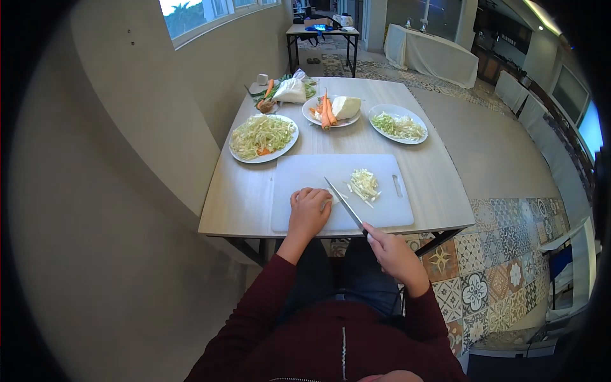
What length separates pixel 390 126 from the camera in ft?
1.898

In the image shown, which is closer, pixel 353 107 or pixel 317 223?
pixel 317 223

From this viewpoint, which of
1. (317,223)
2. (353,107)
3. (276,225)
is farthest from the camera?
(353,107)

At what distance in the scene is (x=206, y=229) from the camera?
0.456 m

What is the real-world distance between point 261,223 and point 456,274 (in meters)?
1.284

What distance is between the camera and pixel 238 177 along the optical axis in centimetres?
54.1

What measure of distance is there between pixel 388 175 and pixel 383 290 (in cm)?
32.4

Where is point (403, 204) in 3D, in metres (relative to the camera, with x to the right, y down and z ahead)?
(0.245, 0.021, 0.463)

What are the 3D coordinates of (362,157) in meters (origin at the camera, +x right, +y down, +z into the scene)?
(0.158, -0.114, 0.553)

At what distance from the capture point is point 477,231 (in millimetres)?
1089

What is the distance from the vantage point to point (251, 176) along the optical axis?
54.1 cm

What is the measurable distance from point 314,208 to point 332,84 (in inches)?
26.48

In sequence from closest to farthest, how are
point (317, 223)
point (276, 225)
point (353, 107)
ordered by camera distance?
point (317, 223), point (276, 225), point (353, 107)

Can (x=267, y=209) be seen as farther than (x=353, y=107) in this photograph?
No

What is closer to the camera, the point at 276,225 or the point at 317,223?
the point at 317,223

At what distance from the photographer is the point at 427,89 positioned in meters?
2.169

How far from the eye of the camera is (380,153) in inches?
22.16

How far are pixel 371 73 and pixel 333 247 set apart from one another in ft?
8.621

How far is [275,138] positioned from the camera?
1.827 ft

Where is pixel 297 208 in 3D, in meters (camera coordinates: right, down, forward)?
(-0.025, 0.028, 0.432)

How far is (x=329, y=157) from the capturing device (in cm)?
56.0

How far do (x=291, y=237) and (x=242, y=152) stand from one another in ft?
1.004

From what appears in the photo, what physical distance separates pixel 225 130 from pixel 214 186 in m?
0.258
